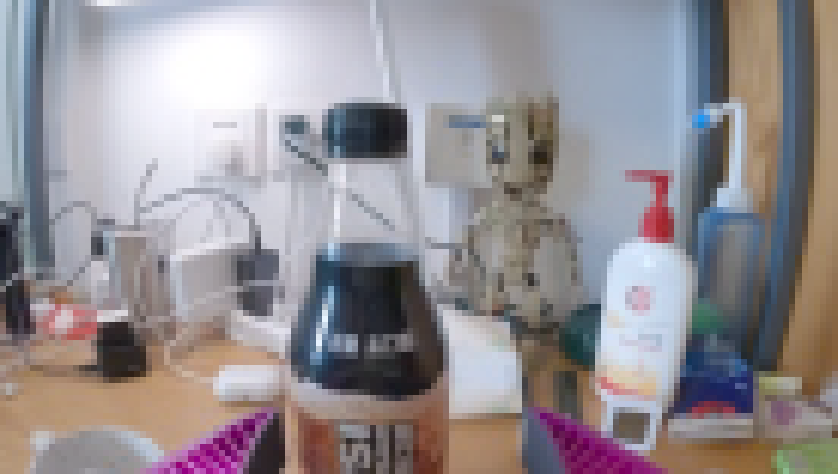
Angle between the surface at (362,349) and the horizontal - 66 deg
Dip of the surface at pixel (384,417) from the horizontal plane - 88 deg
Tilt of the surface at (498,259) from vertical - 10 deg
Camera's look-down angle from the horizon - 14 deg
